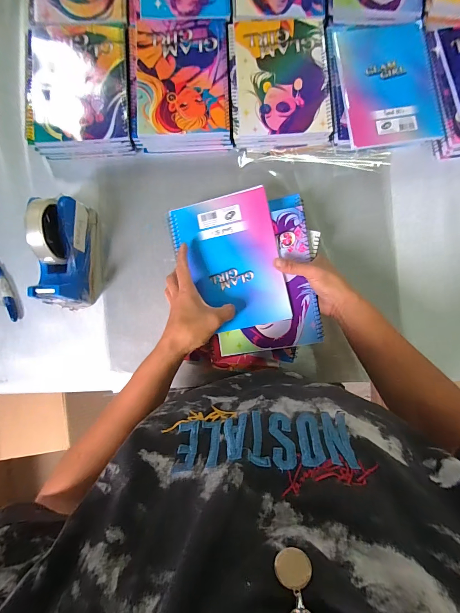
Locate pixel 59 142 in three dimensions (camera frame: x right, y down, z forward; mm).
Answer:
(-270, -259, 466)

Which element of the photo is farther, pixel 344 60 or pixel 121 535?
pixel 344 60

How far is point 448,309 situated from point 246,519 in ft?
1.549

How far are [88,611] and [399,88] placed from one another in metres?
0.689

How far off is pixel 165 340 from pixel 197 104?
15.00 inches

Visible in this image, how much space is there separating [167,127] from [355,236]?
0.355m

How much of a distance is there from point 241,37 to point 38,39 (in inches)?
12.76

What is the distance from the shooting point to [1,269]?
488 millimetres

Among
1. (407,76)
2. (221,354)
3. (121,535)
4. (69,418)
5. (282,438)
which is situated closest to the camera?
(121,535)

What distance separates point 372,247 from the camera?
1.633 ft

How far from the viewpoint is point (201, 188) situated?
20.09 inches

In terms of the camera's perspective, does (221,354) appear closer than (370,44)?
Yes

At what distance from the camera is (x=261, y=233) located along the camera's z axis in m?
0.429

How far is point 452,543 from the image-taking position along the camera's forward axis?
0.152 meters

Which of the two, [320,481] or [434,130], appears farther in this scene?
[434,130]

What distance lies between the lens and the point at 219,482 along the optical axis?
0.182m

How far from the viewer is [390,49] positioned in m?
0.479

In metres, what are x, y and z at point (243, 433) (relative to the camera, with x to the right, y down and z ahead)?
(0.010, 0.095, 0.221)

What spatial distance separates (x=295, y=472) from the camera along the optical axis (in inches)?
7.76

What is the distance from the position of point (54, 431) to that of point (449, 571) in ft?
2.134

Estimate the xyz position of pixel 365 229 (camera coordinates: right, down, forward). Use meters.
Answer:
(0.230, -0.130, 0.502)

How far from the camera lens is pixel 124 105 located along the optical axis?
468 millimetres

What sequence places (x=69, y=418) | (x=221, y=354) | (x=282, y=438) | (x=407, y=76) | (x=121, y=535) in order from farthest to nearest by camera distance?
(x=69, y=418)
(x=407, y=76)
(x=221, y=354)
(x=282, y=438)
(x=121, y=535)
